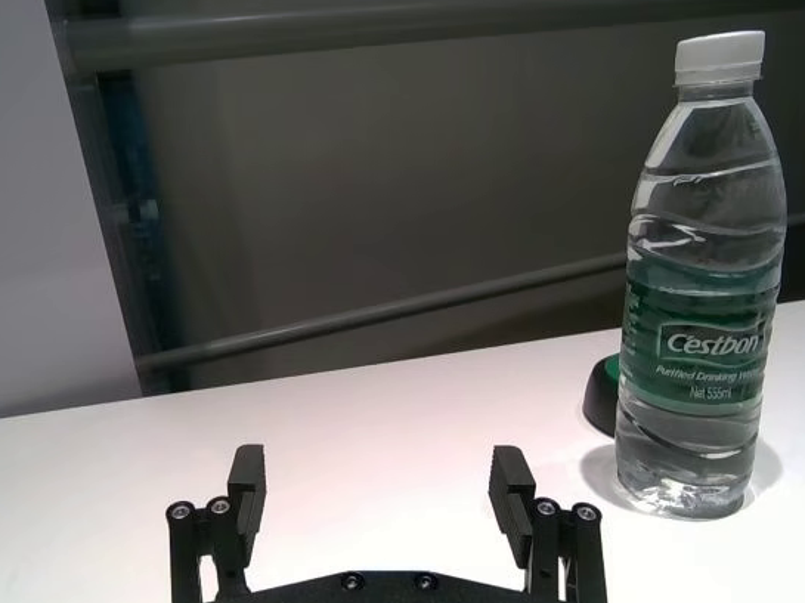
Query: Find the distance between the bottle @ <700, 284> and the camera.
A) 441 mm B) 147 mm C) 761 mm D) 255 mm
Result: D
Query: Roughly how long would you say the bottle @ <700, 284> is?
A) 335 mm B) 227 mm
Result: B
